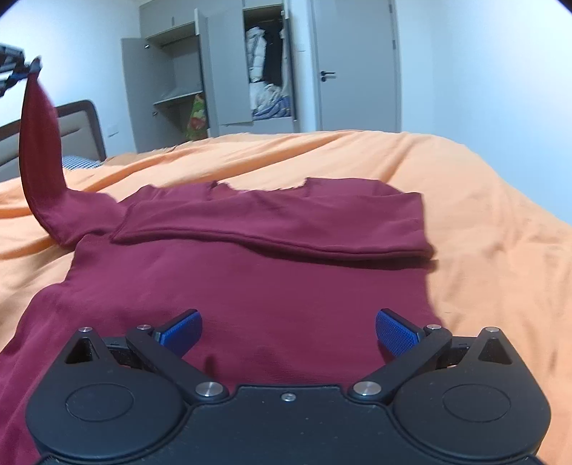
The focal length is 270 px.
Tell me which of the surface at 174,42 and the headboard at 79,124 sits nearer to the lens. headboard at 79,124
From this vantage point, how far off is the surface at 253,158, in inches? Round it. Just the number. 22
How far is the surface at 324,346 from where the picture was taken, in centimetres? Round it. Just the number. 15
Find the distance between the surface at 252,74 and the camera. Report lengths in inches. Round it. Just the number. 99
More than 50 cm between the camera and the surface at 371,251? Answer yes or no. no
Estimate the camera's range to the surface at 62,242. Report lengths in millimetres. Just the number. 308
